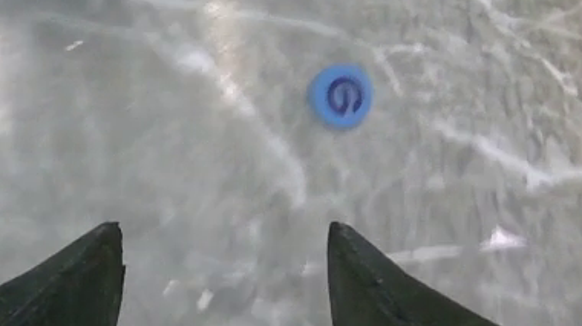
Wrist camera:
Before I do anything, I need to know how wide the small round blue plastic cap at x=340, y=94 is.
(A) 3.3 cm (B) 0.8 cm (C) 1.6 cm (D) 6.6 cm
(A) 3.3 cm
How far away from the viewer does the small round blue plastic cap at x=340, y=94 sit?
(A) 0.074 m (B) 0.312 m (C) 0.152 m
(B) 0.312 m
